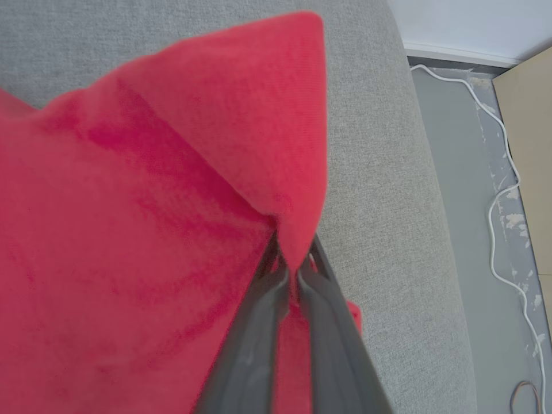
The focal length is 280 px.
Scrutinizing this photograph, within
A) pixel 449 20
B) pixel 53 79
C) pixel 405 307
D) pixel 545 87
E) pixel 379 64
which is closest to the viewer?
pixel 53 79

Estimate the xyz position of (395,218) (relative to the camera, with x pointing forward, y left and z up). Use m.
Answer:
(0.215, -0.094, -0.009)

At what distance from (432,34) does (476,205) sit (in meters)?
0.371

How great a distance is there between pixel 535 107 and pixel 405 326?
2.242 ft

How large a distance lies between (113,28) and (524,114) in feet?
2.625

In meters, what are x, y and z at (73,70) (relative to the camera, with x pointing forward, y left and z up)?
(0.158, 0.109, 0.074)

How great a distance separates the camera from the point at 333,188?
197 mm

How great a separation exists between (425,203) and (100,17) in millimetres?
262

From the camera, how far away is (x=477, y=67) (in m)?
0.606

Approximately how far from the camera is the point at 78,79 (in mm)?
158

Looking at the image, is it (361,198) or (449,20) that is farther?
(449,20)

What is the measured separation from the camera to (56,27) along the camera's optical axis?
16.1 centimetres

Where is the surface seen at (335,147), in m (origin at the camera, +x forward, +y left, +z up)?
(0.205, -0.044, 0.044)

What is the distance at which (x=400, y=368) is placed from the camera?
7.64 inches

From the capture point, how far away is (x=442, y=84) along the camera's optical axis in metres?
0.624

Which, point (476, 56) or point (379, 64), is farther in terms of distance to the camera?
point (476, 56)

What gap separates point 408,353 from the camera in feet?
0.650

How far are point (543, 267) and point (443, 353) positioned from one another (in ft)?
1.990

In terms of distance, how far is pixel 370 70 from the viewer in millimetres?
237

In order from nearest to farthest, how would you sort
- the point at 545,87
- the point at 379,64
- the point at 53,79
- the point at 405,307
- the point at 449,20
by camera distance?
the point at 53,79 → the point at 405,307 → the point at 379,64 → the point at 449,20 → the point at 545,87

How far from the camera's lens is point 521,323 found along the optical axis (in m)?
0.578

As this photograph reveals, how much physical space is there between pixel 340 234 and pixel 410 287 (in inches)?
2.90

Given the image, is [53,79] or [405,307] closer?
[53,79]
